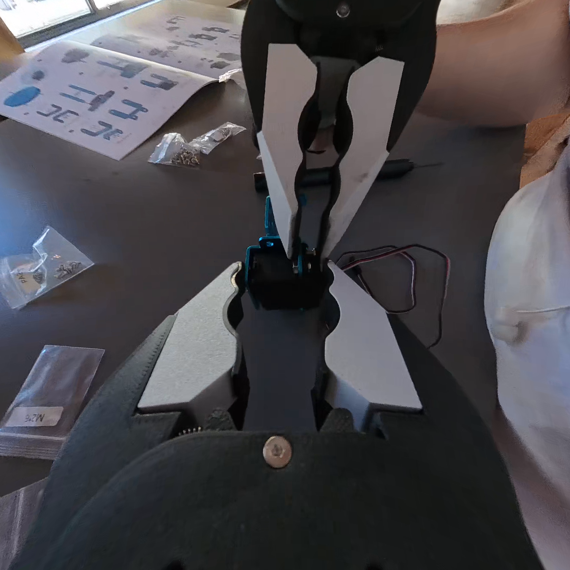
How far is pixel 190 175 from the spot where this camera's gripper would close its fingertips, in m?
0.173

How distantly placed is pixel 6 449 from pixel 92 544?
16.5 cm

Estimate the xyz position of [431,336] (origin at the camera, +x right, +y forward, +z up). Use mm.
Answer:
(102, 167, -36)

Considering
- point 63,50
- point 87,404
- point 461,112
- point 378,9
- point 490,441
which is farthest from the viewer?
point 63,50

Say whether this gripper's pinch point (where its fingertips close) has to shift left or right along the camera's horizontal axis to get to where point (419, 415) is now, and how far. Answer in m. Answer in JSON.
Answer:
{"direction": "right", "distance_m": 0.035}

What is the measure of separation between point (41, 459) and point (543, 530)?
262mm

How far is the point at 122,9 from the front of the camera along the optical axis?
275.9 centimetres

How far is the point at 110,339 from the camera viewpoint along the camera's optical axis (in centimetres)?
16.7

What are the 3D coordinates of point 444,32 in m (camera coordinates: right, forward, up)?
(0.137, 0.206, 0.217)

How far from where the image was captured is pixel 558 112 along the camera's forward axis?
0.261 m

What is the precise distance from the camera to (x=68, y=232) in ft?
0.701

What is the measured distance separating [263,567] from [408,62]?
0.180m

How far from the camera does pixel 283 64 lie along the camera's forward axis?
116 mm

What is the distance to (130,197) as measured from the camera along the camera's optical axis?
0.235 meters

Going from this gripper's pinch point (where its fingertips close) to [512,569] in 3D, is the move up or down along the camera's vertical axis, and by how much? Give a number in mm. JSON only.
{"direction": "down", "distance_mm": 60}

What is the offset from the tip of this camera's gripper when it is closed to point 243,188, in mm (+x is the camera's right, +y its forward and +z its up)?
(-41, 88, 83)

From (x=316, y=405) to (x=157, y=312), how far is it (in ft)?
0.423

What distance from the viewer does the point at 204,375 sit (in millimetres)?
70

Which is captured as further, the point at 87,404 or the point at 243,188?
the point at 243,188

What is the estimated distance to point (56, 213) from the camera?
0.740 ft

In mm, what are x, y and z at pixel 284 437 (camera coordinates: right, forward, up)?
(0, 52, -33)

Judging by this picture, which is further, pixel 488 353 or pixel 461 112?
pixel 461 112

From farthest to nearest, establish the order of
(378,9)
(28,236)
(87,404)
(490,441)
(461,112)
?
(461,112) → (28,236) → (87,404) → (378,9) → (490,441)

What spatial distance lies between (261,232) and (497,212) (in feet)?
0.723

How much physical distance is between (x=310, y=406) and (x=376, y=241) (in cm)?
14.3

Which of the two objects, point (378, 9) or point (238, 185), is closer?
point (378, 9)

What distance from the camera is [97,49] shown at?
1.218 feet
